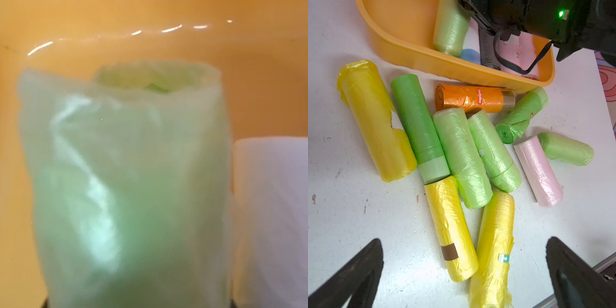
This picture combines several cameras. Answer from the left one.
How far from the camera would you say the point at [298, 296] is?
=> I'd estimate 11 cm.
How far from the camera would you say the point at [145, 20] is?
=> I'd estimate 18 cm.
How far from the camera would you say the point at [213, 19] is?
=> I'd estimate 17 cm.
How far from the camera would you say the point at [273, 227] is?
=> I'd estimate 12 cm.
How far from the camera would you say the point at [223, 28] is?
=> I'd estimate 17 cm.
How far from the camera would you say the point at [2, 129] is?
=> I'd estimate 21 cm.
